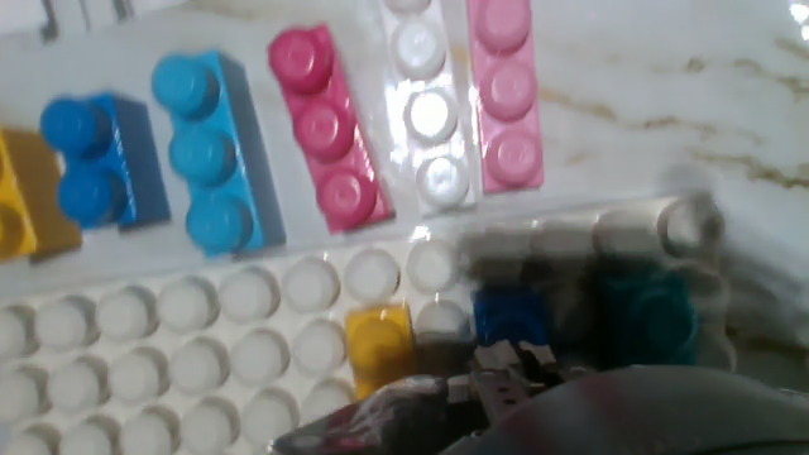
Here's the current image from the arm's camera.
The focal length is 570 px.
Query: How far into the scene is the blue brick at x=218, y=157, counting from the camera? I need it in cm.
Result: approximately 26.5 centimetres
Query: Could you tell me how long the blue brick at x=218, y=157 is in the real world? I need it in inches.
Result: approximately 3.6 inches
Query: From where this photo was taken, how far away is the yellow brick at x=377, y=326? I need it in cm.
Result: approximately 27.7 centimetres
